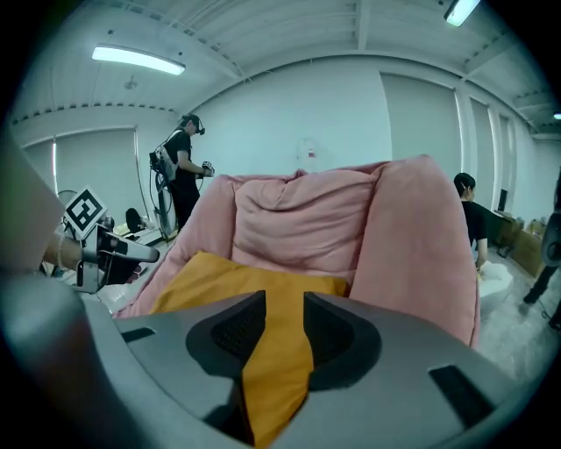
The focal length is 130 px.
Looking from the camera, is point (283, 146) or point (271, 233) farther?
point (283, 146)

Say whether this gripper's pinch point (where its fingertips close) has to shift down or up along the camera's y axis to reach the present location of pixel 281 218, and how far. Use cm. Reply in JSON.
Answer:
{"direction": "up", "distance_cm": 6.5}

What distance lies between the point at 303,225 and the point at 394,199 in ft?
0.577

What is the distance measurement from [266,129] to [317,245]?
2395 millimetres

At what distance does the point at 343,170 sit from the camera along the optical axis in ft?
0.856

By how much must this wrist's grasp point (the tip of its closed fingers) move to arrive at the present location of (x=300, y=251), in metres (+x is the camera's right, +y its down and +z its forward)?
(0.046, 0.005, 0.175)

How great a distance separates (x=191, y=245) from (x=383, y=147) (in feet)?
7.850

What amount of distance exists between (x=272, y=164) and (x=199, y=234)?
6.833 ft

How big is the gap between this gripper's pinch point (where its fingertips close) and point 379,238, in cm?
18.4

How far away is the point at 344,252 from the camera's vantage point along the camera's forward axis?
9.55 inches

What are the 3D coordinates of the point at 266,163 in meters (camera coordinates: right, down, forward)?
(-0.262, -1.050, 2.187)

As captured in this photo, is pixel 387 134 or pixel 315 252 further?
pixel 387 134

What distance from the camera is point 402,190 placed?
0.165m

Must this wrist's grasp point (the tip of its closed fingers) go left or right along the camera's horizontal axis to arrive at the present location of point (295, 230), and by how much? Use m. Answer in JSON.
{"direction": "right", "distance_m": 0.037}

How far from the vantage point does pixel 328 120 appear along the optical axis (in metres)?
1.632

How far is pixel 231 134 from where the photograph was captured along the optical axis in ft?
7.173

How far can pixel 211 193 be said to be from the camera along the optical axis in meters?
0.405

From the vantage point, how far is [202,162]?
2.636 metres

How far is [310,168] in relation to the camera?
1.657 metres

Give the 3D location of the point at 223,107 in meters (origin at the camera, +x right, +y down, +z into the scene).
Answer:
(-1.155, -2.324, 2.024)

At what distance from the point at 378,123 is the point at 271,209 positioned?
227.6cm

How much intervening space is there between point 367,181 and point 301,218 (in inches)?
6.13

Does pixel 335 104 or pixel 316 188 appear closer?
pixel 316 188

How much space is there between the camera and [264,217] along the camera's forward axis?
32.6 centimetres

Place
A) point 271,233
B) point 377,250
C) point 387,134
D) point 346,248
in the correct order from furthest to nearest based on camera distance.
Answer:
1. point 387,134
2. point 271,233
3. point 346,248
4. point 377,250

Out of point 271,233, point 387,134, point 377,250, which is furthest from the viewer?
point 387,134

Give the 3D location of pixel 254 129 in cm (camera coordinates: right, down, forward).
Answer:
(-47.9, -166.1, 202.6)
